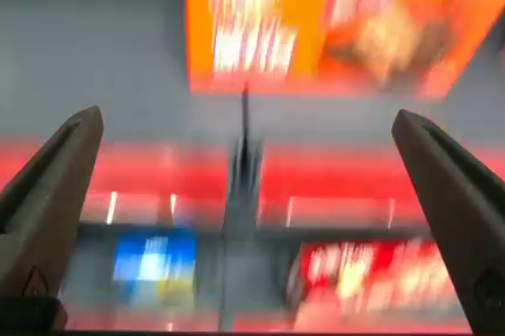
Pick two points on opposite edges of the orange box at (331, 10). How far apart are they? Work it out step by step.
True size: about 17.7 cm
Edge pixels: (187, 10), (500, 10)
Size in pixels = 500 - 187 = 313 px
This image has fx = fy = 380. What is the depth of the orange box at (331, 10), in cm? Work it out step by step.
Depth = focal length * true size / size in pixels = 380 * 17.7 / 313 = 21.5 cm
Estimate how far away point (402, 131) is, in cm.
11.8
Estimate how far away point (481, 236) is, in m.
0.08
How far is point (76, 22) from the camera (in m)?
0.30
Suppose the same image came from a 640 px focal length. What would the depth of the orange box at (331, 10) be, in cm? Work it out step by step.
Depth = focal length * true size / size in pixels = 640 * 17.7 / 313 = 36.2 cm
